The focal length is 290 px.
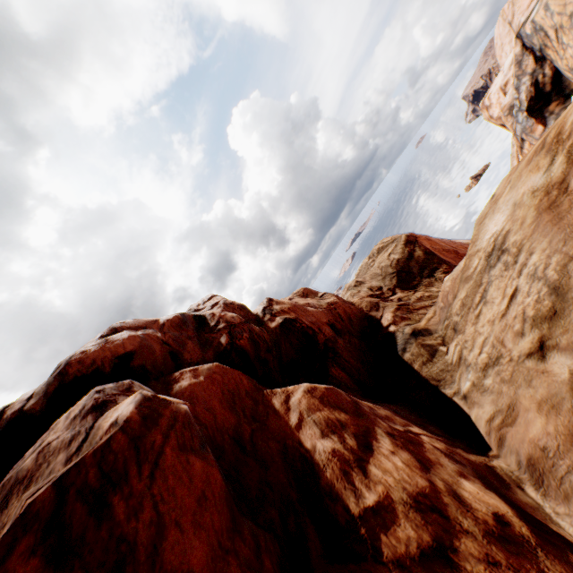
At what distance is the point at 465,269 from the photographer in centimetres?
1073

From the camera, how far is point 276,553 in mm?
4395

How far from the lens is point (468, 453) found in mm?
7340

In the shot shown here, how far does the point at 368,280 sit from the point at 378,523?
18.6m

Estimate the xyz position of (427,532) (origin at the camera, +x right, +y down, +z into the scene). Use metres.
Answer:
(2.20, 3.84, 4.48)

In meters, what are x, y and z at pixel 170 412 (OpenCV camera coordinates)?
(-1.97, 2.14, 4.87)

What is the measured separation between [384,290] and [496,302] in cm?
1135

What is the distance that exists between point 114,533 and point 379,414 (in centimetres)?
663

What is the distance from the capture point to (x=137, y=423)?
4.29m

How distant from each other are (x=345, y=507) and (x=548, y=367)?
17.3 feet

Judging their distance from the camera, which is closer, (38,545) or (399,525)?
(38,545)

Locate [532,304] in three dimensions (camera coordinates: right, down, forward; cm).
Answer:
(601, 45, 701)

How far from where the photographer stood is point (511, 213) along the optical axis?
852 cm

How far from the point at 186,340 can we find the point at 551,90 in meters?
32.1

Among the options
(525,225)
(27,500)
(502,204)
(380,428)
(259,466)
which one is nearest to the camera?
(27,500)

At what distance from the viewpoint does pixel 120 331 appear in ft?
29.2

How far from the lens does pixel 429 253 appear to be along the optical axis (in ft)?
60.6

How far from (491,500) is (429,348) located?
697cm

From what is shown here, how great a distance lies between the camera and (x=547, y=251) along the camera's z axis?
6.82 metres

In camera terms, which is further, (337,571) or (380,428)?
(380,428)

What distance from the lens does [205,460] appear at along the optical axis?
15.0 feet

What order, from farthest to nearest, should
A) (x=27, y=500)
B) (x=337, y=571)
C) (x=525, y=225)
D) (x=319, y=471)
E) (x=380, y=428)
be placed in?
1. (x=525, y=225)
2. (x=380, y=428)
3. (x=319, y=471)
4. (x=337, y=571)
5. (x=27, y=500)
